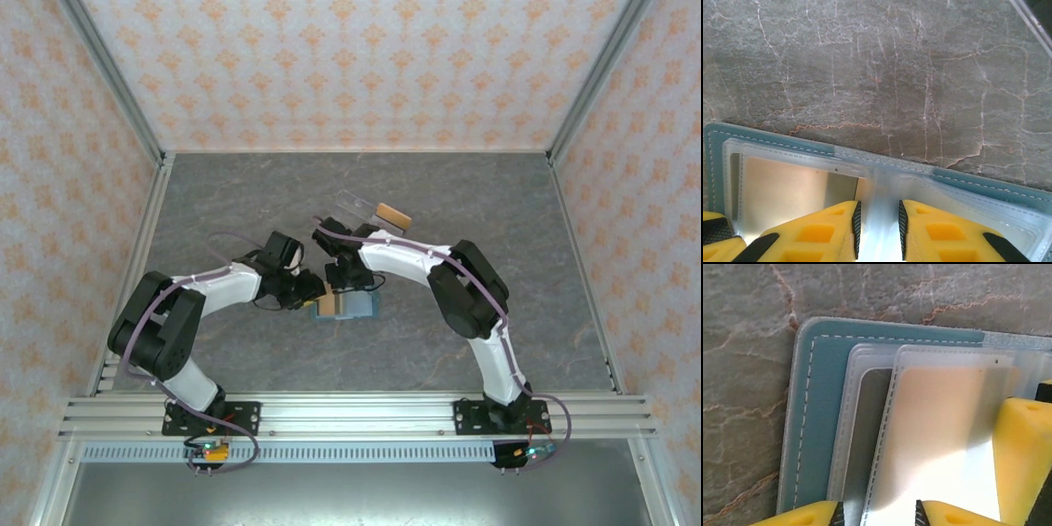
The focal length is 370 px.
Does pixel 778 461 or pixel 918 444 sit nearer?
pixel 778 461

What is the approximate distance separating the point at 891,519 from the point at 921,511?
1.22 inches

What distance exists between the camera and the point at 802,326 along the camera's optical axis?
0.079 meters

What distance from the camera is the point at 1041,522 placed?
3.54 inches

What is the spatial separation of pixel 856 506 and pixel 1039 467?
5.0 centimetres

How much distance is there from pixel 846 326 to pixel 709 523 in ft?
0.183

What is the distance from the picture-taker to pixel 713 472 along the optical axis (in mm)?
81

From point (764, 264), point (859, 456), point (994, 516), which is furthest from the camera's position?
point (994, 516)

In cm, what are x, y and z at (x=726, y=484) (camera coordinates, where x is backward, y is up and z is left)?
(-8.4, -2.0, 3.4)

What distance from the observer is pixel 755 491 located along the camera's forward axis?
89 millimetres

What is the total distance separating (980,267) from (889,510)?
7.6 centimetres

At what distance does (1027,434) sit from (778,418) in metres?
0.063

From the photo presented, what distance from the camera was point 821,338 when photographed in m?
0.082

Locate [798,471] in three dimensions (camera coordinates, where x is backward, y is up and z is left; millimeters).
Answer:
(-91, -19, 19)

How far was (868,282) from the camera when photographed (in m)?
0.085

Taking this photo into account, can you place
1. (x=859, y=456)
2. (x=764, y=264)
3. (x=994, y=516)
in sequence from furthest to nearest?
(x=994, y=516) > (x=859, y=456) > (x=764, y=264)

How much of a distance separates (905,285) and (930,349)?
0.019m

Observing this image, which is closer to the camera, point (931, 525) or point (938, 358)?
point (931, 525)

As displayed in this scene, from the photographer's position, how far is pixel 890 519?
114 millimetres

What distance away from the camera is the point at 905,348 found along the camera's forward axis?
0.313ft

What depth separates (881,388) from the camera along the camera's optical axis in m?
0.095

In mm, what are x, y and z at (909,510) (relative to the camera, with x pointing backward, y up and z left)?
(-117, -36, -10)
